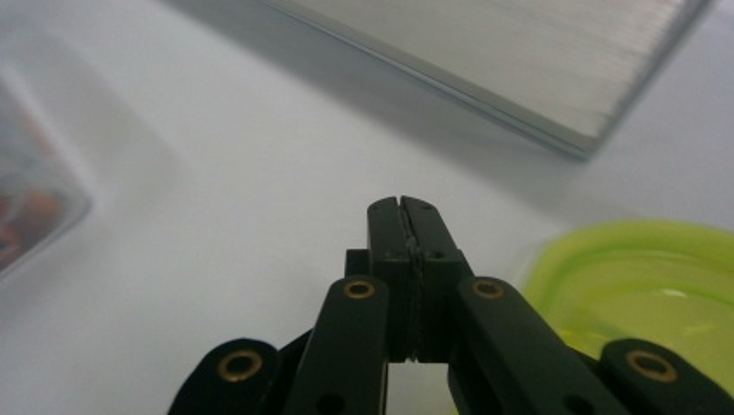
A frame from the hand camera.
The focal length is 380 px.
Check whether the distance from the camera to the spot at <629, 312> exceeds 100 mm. yes
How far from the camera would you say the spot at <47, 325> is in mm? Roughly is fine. 175
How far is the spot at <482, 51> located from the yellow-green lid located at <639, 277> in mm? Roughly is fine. 140
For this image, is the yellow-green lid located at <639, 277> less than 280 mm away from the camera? yes
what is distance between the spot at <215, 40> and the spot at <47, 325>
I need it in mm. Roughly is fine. 198
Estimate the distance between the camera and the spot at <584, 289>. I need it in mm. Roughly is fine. 161
